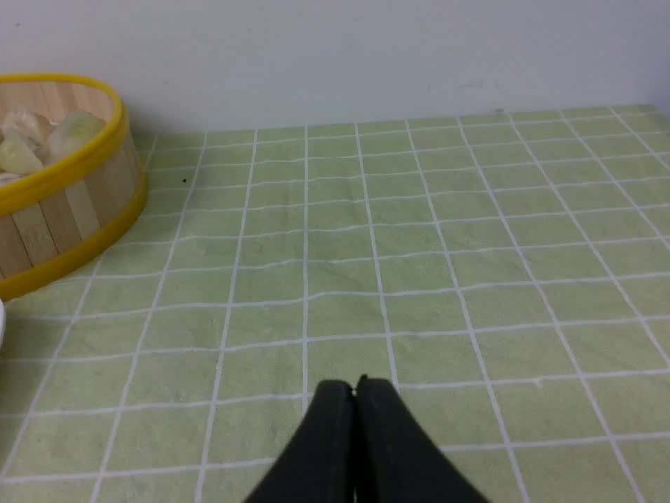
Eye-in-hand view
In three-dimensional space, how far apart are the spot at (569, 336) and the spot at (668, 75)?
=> 35.8 cm
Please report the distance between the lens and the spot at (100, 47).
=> 56.8 cm from the camera.
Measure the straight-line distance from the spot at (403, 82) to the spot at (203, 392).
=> Best guess: 36.7 cm.
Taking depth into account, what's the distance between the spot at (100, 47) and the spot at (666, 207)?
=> ~48.1 cm
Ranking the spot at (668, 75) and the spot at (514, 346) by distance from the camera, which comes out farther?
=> It would be the spot at (668, 75).
